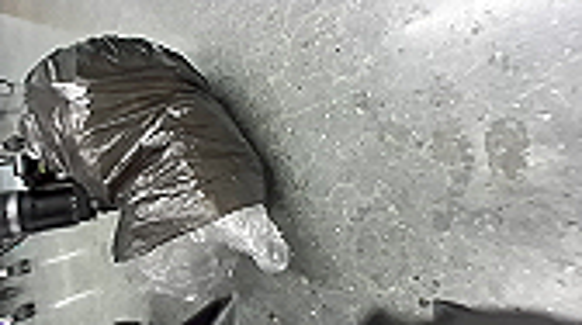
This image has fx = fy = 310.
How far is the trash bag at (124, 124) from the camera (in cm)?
31.7
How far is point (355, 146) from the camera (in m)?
0.323
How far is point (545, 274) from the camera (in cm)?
22.7
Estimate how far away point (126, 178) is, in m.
0.310
